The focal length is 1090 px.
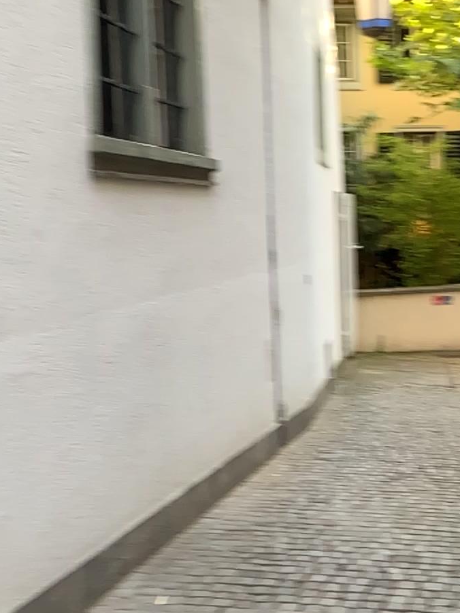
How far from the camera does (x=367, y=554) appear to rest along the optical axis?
4.88 metres

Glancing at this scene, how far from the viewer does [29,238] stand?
397 cm

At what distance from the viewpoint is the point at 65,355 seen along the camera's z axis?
14.0 feet

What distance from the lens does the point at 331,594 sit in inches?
170

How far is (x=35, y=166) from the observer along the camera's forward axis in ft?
13.2

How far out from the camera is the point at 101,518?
4625 mm
